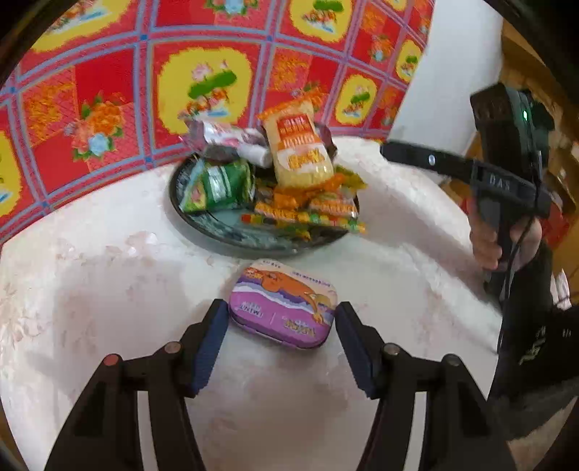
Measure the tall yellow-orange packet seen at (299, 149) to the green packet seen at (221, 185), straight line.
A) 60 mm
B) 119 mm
A
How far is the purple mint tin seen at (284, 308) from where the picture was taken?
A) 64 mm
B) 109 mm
B
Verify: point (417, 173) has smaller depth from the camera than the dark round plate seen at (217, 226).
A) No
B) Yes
A
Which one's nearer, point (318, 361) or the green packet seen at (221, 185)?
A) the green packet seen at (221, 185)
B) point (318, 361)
B
